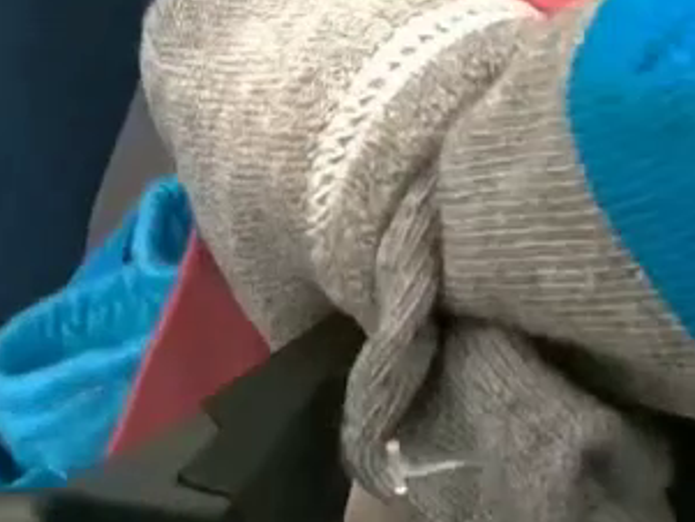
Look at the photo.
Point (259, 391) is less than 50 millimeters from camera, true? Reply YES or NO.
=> NO
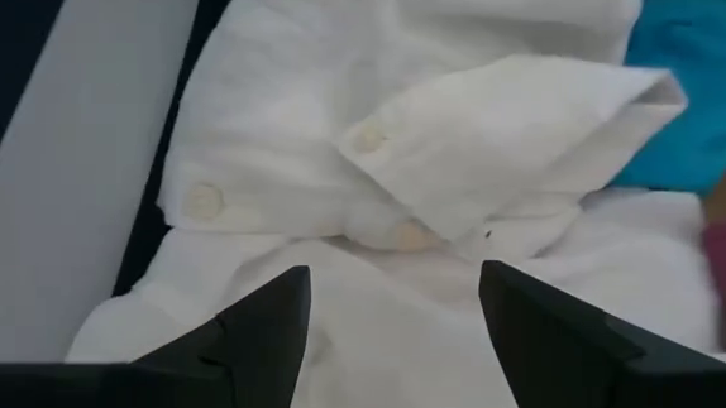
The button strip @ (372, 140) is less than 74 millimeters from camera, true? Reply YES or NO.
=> NO
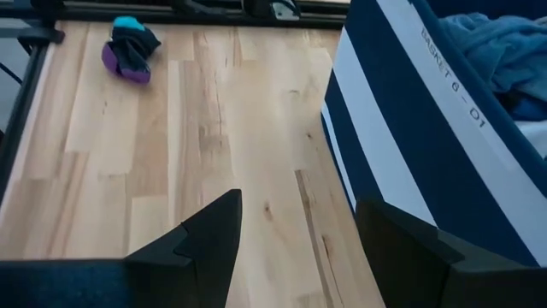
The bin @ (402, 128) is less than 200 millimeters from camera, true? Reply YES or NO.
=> NO
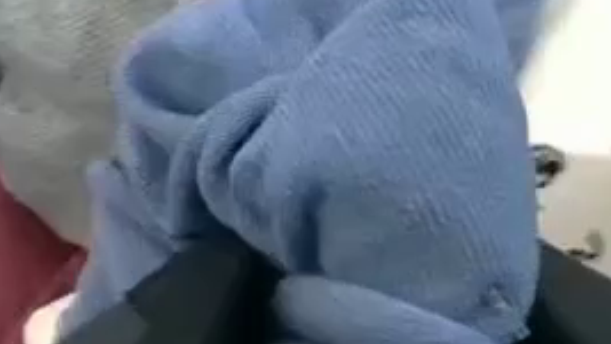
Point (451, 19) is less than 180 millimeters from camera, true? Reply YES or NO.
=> YES
